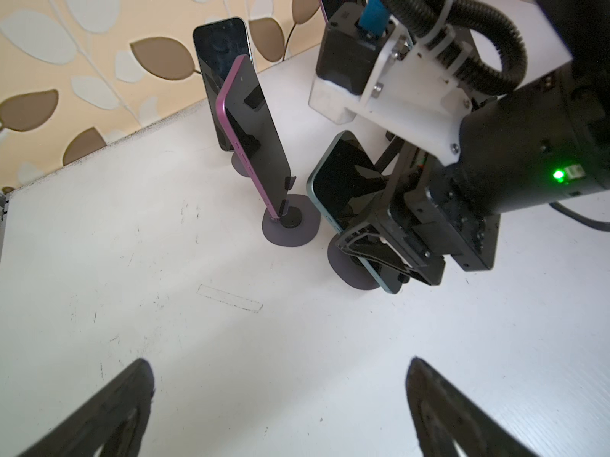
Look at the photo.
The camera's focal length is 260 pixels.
The gripper should point straight at the teal-edged phone @ (x=345, y=178). How far must it move in each in-plane direction? Tell me briefly.
0.058 m right and 0.026 m up should do it.
Along the approach direction, how far is the taller phone @ (x=221, y=39) past the fingertips? Tell me briefly.
Roughly 0.338 m ahead of the tips.
Nearer to the end effector: the phone stand @ (x=289, y=230) or the purple-edged phone @ (x=244, y=115)? Tell me briefly.
closer: the purple-edged phone
